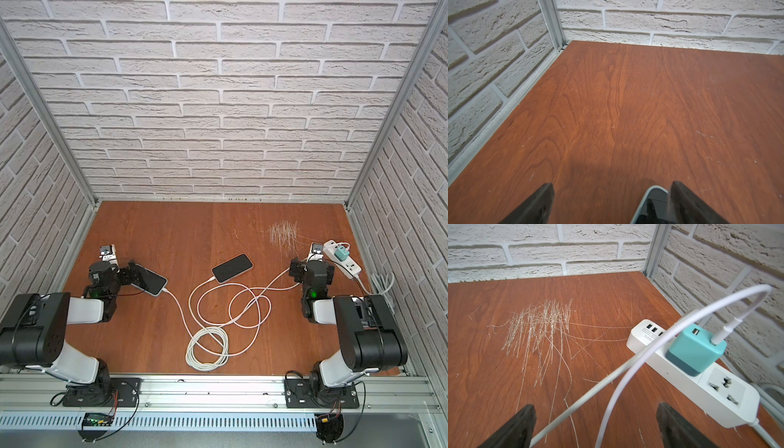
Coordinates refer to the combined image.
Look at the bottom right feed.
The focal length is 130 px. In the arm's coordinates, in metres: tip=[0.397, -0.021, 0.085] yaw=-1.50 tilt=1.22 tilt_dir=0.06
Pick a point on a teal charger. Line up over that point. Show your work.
Teal charger: at (693, 352)
Where the gripper would land: (596, 432)
Gap right in the image ≈ 0.111 m
Gap up in the image ≈ 0.065 m
Image right, in the arm's axes = (cos(yaw), sin(yaw)) = (cos(-1.50), sin(-1.50)) = (0.071, -0.997)
Image up, in the arm's axes = (-sin(yaw), cos(yaw)) = (0.997, 0.071)
Move = gap right * image right + gap up * image up = 0.111 * (0.071, -0.997) + 0.065 * (0.997, 0.071) = (0.073, -0.106) m
Target = tip + move = (0.397, -0.021) + (0.073, -0.106) = (0.470, -0.127) m
Distance to move = sqrt(0.073^2 + (-0.106)^2) = 0.129 m
Lined up to begin with (within 0.02 m)? 0.129 >= 0.02, so no
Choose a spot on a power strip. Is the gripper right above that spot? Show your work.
Power strip: at (718, 390)
Where the gripper would land: (596, 432)
Gap right in the image ≈ 0.150 m
Gap up in the image ≈ 0.038 m
Image right, in the arm's axes = (cos(yaw), sin(yaw)) = (cos(-1.50), sin(-1.50)) = (0.071, -0.997)
Image up, in the arm's axes = (-sin(yaw), cos(yaw)) = (0.997, 0.071)
Move = gap right * image right + gap up * image up = 0.150 * (0.071, -0.997) + 0.038 * (0.997, 0.071) = (0.049, -0.147) m
Target = tip + move = (0.397, -0.021) + (0.049, -0.147) = (0.446, -0.168) m
Distance to move = sqrt(0.049^2 + (-0.147)^2) = 0.155 m
Lined up (within 0.02 m)? 0.155 >= 0.02, so no
